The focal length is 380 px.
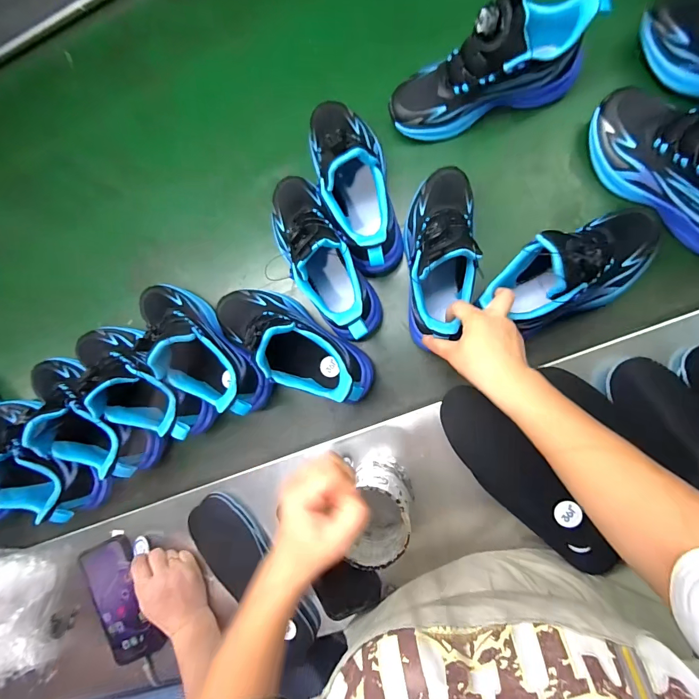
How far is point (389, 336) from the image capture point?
0.53 metres

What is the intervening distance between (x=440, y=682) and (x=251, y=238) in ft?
1.77

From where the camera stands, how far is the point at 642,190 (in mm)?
454

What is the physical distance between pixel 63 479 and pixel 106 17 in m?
0.74

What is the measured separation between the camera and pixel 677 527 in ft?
0.83

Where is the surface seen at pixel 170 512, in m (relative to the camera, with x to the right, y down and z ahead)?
(-0.263, 0.240, 0.563)

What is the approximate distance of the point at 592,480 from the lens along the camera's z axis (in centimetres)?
29.2

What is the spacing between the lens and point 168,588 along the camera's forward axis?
1.677 ft

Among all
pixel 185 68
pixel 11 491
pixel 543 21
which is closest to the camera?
pixel 543 21

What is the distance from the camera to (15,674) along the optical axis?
561mm

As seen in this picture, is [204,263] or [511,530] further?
[204,263]

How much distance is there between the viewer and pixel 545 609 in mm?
231

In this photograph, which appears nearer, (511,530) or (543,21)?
(543,21)

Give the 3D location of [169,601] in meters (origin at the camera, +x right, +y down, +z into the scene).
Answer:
(-0.239, 0.335, 0.509)

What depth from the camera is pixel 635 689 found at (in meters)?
0.18

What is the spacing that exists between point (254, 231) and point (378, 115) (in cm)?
24.2

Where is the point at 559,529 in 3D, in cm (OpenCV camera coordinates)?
(22.6, 19.4, 41.4)

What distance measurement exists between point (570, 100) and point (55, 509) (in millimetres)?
874

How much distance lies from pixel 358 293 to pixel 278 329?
0.341ft

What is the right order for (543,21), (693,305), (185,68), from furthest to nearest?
1. (185,68)
2. (693,305)
3. (543,21)

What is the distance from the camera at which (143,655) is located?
55.3cm

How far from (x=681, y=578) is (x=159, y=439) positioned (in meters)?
0.57

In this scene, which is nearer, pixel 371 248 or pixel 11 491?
pixel 371 248
